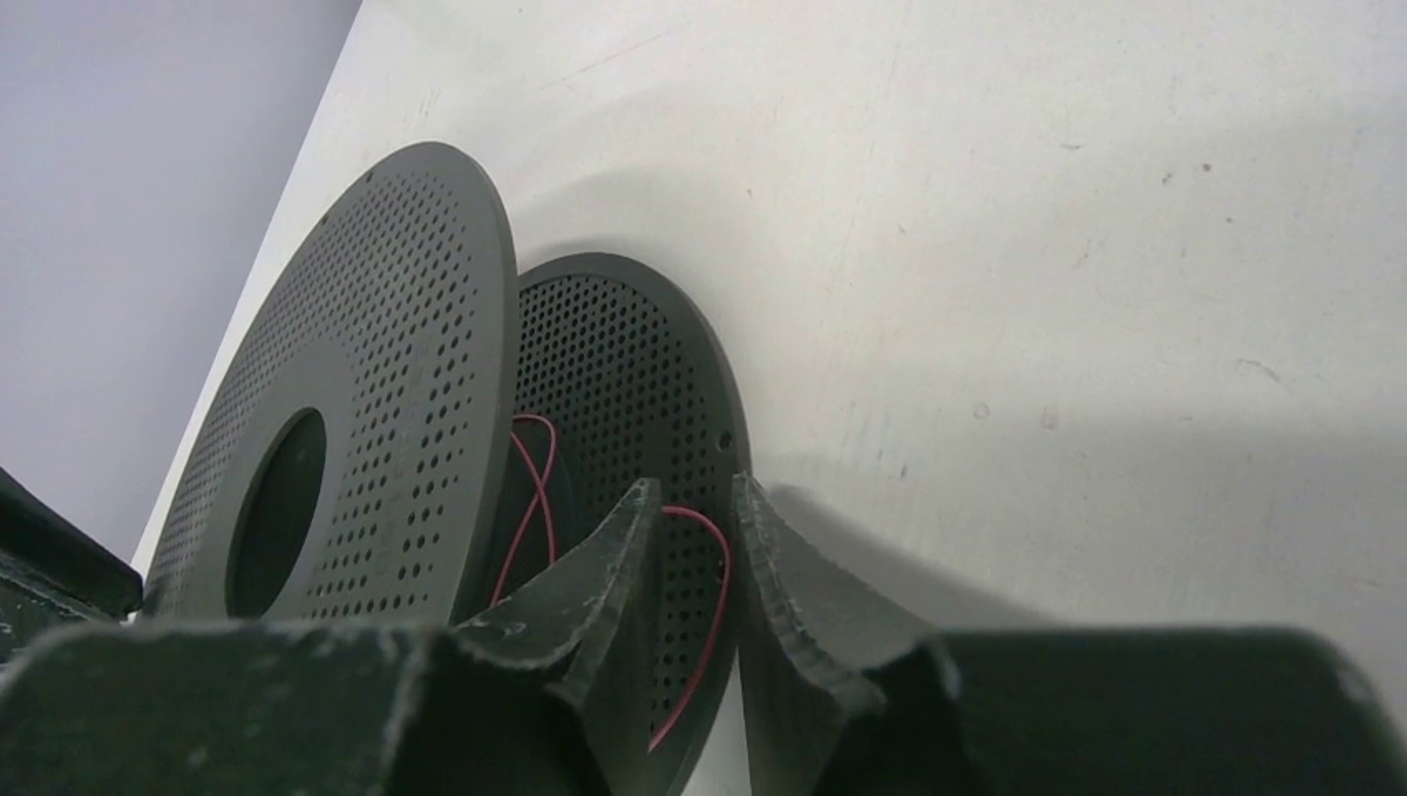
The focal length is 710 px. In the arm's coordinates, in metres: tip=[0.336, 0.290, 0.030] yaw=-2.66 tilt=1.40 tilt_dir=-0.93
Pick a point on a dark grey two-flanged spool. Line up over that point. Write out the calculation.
Dark grey two-flanged spool: at (379, 347)
Going straight down, the gripper lands at: (689, 479)
Offset right in the image ≈ -0.049 m
Offset up in the image ≈ 0.030 m
Image right, in the arm's axes = (cos(yaw), sin(yaw)) = (cos(-2.66), sin(-2.66)) = (-0.886, -0.463)
Image up, in the arm's axes = (-sin(yaw), cos(yaw)) = (0.463, -0.886)
Move = offset right × image right + offset up × image up = -0.049 × (-0.886, -0.463) + 0.030 × (0.463, -0.886) = (0.057, -0.004) m
Target = tip + move = (0.336, 0.290) + (0.057, -0.004) = (0.393, 0.286) m
Distance to move = √(0.057² + (-0.004)²) = 0.057 m
Lined up already (within 0.02 m)? 0.057 ≥ 0.02, so no
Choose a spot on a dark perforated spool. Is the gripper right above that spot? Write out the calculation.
Dark perforated spool: at (623, 368)
Going straight down, the gripper lands at: (689, 479)
Offset right in the image ≈ -0.041 m
Offset up in the image ≈ 0.049 m
Image right, in the arm's axes = (cos(yaw), sin(yaw)) = (cos(-2.66), sin(-2.66)) = (-0.886, -0.463)
Image up, in the arm's axes = (-sin(yaw), cos(yaw)) = (0.463, -0.886)
Move = offset right × image right + offset up × image up = -0.041 × (-0.886, -0.463) + 0.049 × (0.463, -0.886) = (0.059, -0.024) m
Target = tip + move = (0.336, 0.290) + (0.059, -0.024) = (0.395, 0.266) m
Distance to move = √(0.059² + (-0.024)²) = 0.064 m
Lined up (within 0.02 m)? 0.064 ≥ 0.02, so no
